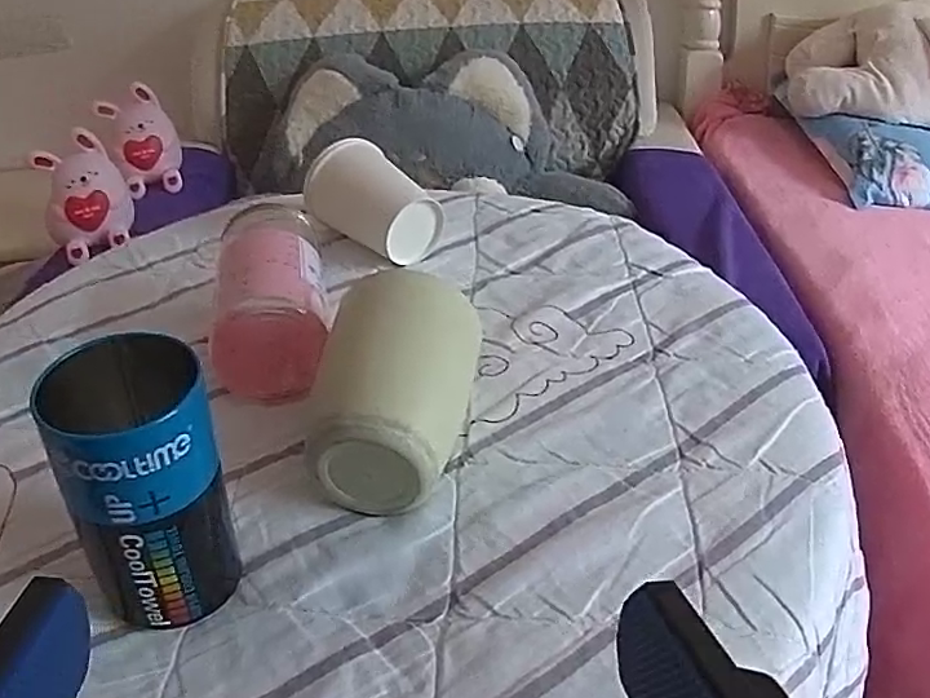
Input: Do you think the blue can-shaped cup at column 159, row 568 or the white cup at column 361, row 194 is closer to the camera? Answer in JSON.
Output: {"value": "blue can-shaped cup"}
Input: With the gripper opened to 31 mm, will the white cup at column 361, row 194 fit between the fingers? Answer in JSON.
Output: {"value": false}
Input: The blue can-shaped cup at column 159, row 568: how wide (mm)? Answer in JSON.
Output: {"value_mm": 59}
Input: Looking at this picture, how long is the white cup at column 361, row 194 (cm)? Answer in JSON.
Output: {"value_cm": 10.6}
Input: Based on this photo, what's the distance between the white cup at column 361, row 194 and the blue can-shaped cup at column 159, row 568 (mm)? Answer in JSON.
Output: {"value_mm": 336}
